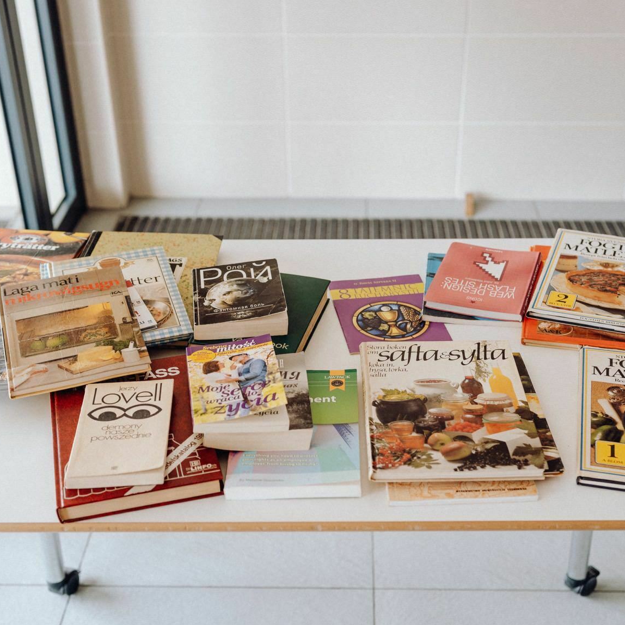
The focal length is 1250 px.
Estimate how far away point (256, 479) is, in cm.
140.4
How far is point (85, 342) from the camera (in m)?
1.55
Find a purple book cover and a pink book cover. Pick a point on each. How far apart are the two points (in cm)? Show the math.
Purple book cover: pixel (384, 310), depth: about 171.8 cm
Pink book cover: pixel (484, 279), depth: about 174.2 cm
Offset in the image plane: about 14.8 cm
Depth offset = 174.2 - 171.8 = 2.4 cm
Straight-line distance = sqrt(offset in the image plane^2 + depth offset^2) = sqrt(14.8^2 + 2.4^2) = 15.0 cm
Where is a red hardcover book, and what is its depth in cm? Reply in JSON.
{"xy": [178, 477], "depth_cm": 139.4}
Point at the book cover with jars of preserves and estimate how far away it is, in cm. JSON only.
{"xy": [452, 414], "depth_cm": 148.5}
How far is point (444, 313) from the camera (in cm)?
169.9
